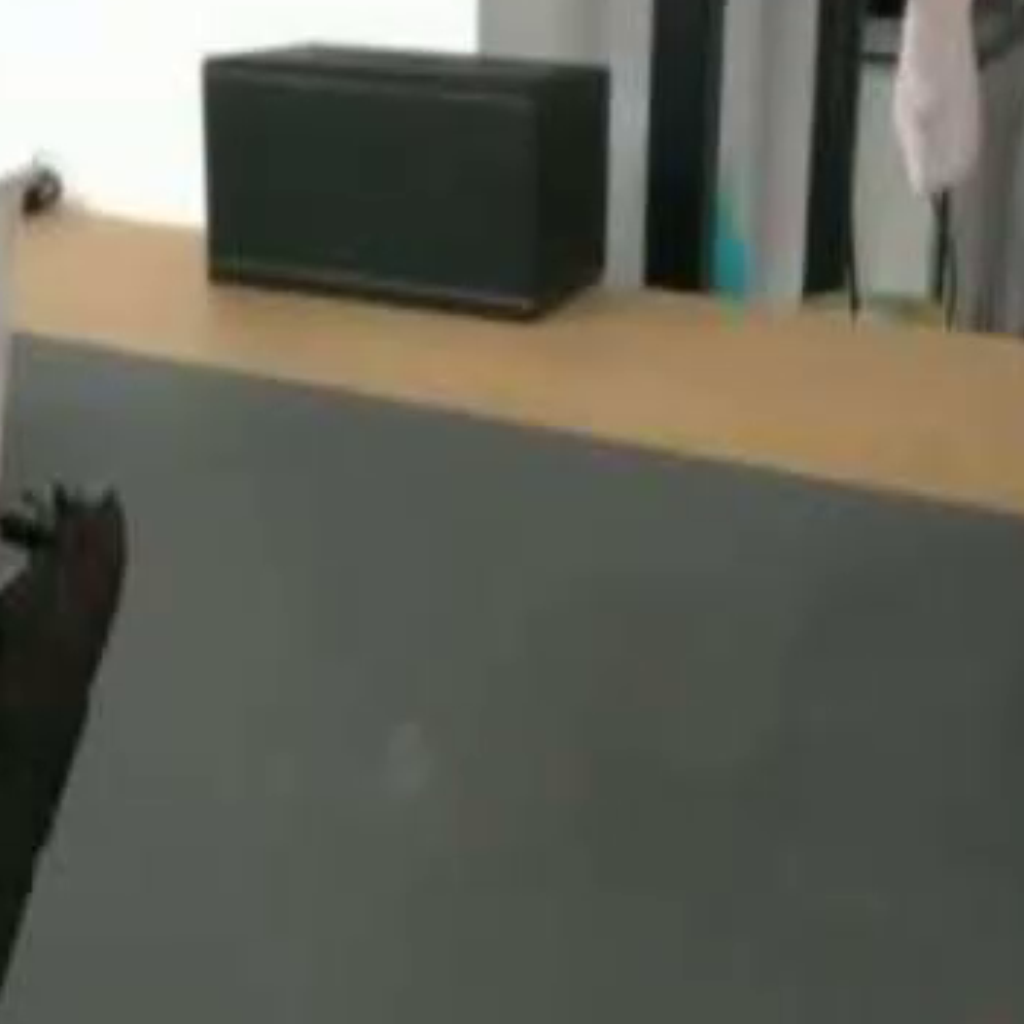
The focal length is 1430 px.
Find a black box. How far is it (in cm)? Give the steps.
Pixel: (363, 173)
Edges: (208, 168), (604, 193)
Size in the image = √((604 - 208)² + (193 - 168)²) = 397 px
Real size ≈ 22.2 cm
Depth = focal length · real size / size in the image = 1430 · 22.2 / 397 = 80.0 cm
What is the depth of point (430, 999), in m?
0.30
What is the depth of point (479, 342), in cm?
72.8
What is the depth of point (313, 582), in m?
0.46
